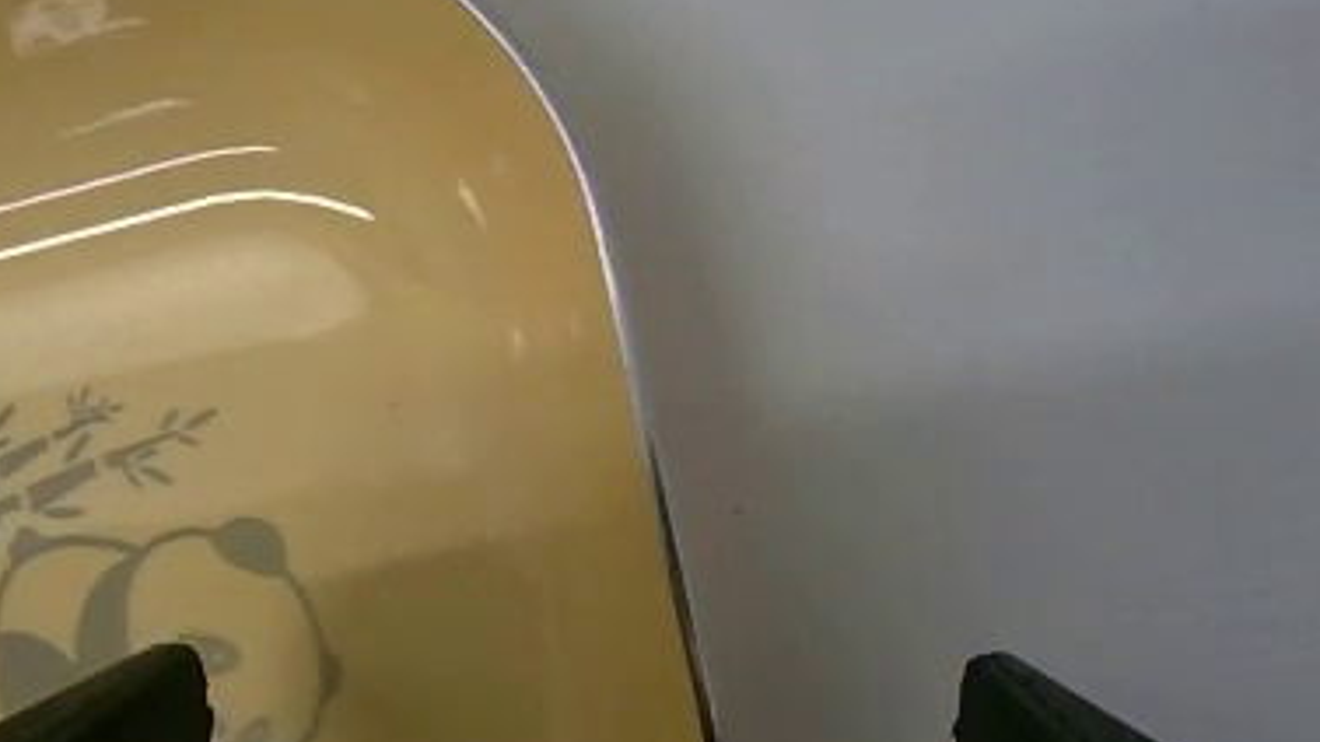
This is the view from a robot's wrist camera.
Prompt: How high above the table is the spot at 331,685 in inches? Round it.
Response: approx. 0 inches

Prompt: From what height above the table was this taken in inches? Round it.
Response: approx. 7 inches

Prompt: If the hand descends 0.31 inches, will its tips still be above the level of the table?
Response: yep

